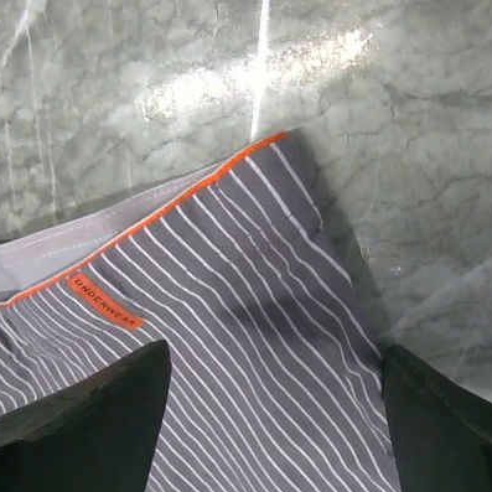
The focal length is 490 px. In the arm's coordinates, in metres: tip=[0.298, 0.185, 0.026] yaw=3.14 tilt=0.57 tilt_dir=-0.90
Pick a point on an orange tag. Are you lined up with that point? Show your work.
Orange tag: at (78, 281)
Spot straight below the gripper: (288, 337)
Error right in the image ≈ -0.072 m
Error up in the image ≈ 0.014 m
Image right, in the arm's axes = (cos(yaw), sin(yaw)) = (cos(3.14), sin(3.14)) = (-1.000, 0.002)
Image up, in the arm's axes = (-sin(yaw), cos(yaw)) = (-0.002, -1.000)
Move = error right × image right + error up × image up = -0.072 × (-1.000, 0.002) + 0.014 × (-0.002, -1.000) = (0.072, -0.014) m
Target = tip + move = (0.298, 0.185) + (0.072, -0.014) = (0.370, 0.171) m
Distance to move = √(0.072² + (-0.014)²) = 0.073 m
Lined up (within 0.02 m)? 0.073 ≥ 0.02, so no
